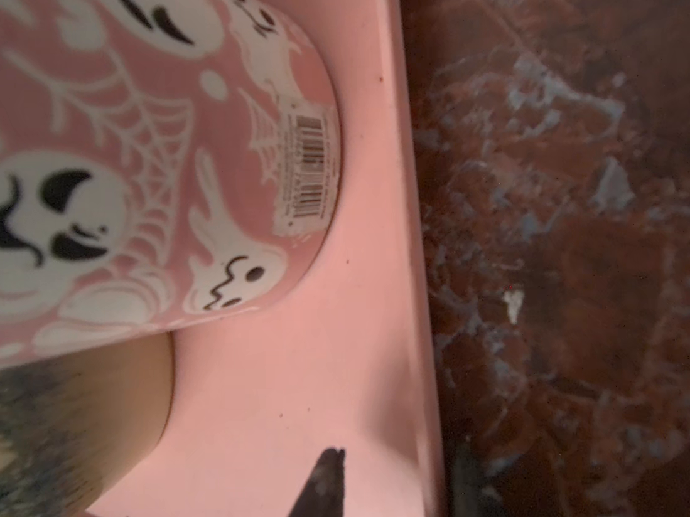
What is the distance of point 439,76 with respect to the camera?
94 millimetres

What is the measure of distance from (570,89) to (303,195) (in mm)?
60

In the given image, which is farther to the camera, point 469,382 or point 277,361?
point 277,361

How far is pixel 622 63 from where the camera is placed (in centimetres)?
7.2

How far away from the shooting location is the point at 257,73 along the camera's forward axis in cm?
8.5

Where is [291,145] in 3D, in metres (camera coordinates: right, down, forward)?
(-0.011, -0.023, 0.091)

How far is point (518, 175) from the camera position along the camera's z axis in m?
0.085

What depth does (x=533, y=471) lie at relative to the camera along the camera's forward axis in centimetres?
8.8

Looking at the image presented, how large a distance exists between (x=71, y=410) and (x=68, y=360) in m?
0.012

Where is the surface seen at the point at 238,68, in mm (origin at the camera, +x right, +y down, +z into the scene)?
(-20, -34, 82)

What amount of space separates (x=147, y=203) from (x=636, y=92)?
0.087 meters

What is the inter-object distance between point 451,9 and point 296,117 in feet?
0.139

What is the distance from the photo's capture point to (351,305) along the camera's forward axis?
109 mm

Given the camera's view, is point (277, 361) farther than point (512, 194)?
Yes

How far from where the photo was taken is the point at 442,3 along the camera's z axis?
92 millimetres

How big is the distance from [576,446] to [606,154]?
2.13 inches

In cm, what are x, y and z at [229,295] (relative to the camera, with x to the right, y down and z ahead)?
(-2.5, 0.7, 9.7)

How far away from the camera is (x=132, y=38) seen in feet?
0.218

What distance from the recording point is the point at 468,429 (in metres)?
0.096

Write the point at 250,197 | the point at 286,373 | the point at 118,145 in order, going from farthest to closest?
the point at 286,373 > the point at 250,197 > the point at 118,145

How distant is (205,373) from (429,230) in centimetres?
9.0

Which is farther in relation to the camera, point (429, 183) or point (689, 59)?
point (429, 183)

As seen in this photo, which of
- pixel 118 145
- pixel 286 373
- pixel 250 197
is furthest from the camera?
pixel 286 373
